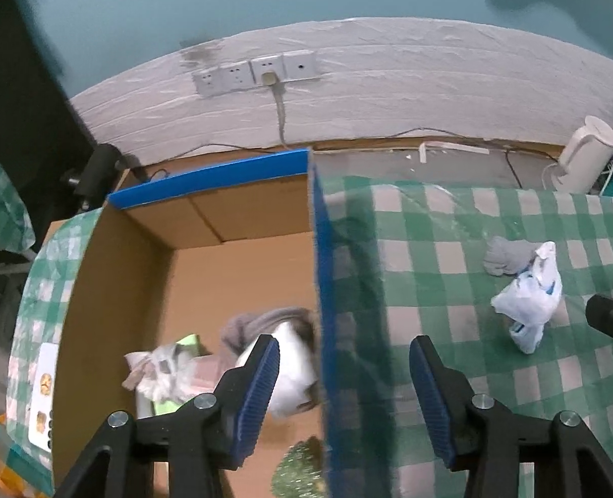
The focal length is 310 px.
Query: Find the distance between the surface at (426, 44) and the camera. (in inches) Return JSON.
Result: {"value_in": 23.3}
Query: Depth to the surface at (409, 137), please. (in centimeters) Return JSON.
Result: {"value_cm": 85.7}
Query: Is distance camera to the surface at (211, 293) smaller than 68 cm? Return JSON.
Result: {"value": true}
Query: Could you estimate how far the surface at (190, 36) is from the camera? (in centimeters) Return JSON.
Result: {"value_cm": 61.5}
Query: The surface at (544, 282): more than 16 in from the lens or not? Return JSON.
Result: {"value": false}
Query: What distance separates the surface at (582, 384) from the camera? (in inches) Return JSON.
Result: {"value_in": 7.8}
